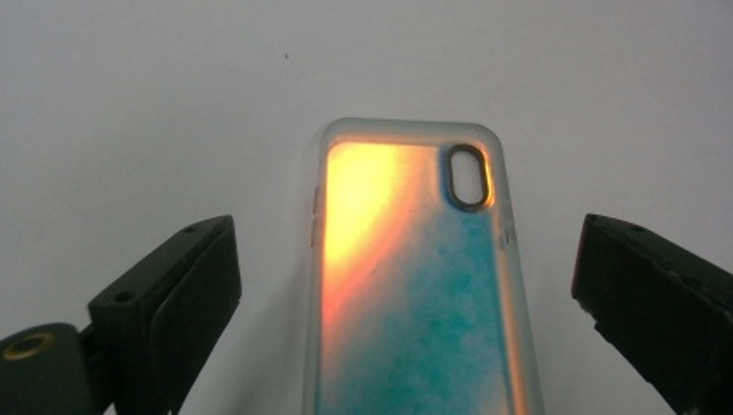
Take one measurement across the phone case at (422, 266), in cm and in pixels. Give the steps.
True span ≈ 7.9 cm
Endpoints: (315, 266), (519, 266)
Span in pixels = 519 - 315 = 204 px
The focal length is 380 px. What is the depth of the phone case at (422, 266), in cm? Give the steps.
Distance from the camera = focal length × true span / span in pixels = 380 × 7.9 / 204 = 14.7 cm
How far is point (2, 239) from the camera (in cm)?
13.1
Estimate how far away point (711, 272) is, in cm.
6.6
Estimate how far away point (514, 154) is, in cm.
16.8
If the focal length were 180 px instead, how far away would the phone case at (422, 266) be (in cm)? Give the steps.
Distance from the camera = focal length × true span / span in pixels = 180 × 7.9 / 204 = 7.0 cm
